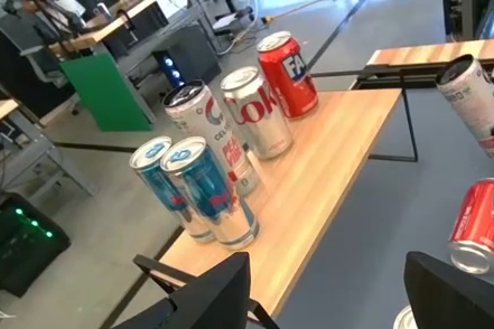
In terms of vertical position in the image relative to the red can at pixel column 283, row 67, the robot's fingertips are further down.
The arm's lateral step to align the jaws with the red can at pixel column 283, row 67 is 24 mm left.
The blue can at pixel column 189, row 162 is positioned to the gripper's left.
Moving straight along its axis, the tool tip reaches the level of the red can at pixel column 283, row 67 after 393 mm.
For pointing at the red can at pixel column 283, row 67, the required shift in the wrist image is up.
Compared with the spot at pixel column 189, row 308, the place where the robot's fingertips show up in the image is higher.
